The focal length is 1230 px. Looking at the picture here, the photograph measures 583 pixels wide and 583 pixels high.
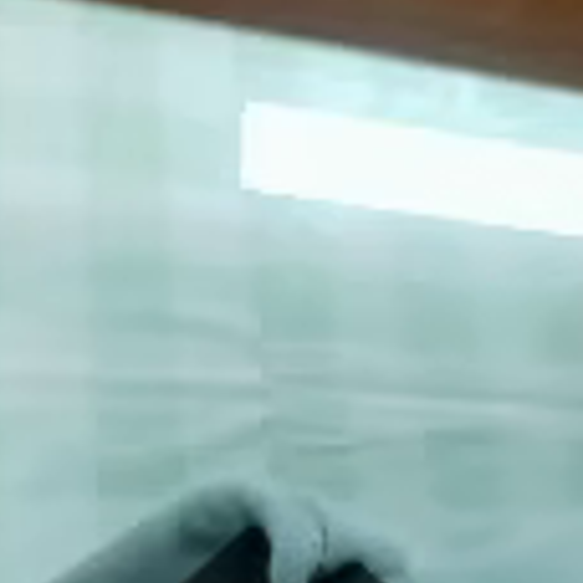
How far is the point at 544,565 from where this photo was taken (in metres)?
0.55

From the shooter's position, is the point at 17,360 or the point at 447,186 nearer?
the point at 17,360

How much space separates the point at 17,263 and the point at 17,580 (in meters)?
0.14

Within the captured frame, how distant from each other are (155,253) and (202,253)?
2.2 centimetres

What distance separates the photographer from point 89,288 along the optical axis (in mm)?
538

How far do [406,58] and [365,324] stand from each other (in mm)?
173

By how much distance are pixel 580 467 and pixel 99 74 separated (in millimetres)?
299

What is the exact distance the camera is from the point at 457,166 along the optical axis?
0.66 metres

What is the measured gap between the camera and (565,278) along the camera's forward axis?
0.65m

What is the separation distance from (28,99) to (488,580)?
0.990 ft

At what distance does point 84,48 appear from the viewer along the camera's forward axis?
1.968 ft

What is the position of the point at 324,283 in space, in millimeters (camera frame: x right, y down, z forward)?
(16, -4, 587)

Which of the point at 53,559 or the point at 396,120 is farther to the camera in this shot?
the point at 396,120

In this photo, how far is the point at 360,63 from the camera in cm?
66.4

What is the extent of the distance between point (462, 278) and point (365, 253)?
0.06 meters

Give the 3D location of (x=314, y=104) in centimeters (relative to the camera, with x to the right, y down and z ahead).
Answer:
(1.2, -9.5, 63.9)

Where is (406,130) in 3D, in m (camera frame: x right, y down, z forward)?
(0.061, -0.085, 0.655)

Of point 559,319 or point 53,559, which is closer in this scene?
point 53,559

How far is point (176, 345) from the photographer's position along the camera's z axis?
0.54 meters

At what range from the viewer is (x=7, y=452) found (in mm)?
489

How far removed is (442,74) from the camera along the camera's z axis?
2.248 ft
